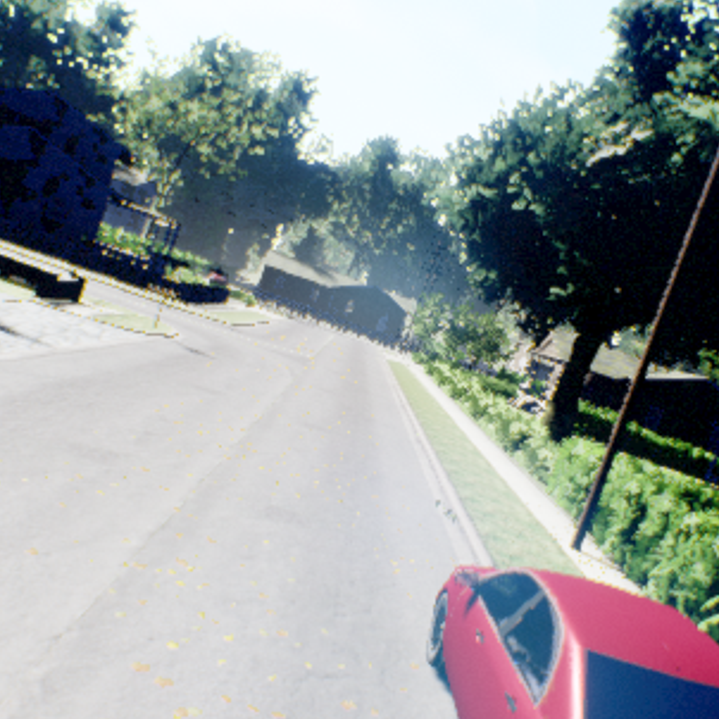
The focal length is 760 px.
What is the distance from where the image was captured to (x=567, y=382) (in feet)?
131

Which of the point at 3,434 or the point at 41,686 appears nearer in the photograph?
the point at 41,686

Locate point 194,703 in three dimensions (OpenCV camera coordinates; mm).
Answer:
(-1183, 2512, 5569)

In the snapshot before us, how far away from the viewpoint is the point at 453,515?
1430cm

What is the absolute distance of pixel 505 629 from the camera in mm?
5770

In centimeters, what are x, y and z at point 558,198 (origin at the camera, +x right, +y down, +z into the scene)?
(819, -650, 3070)

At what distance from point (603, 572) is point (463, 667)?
26.8ft

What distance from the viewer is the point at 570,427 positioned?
3966 cm

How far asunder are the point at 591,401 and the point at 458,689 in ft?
184

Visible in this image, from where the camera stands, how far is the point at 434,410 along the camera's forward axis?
105 feet

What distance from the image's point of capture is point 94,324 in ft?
75.1

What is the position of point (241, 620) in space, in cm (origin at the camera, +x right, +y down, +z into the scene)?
(-107, 244, 714)

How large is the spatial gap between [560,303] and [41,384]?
26.0m

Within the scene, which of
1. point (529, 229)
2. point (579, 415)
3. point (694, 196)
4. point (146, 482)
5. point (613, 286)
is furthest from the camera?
point (579, 415)

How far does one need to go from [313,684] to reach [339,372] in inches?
1146

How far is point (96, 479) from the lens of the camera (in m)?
9.71

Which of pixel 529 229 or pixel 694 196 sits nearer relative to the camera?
pixel 694 196

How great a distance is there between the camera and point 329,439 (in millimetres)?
17843

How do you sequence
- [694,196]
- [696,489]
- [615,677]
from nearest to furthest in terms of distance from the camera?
[615,677] < [696,489] < [694,196]

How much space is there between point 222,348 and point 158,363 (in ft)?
27.3

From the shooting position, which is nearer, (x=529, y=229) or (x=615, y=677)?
(x=615, y=677)

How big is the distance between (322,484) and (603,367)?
145 feet

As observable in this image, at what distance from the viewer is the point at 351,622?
789 cm
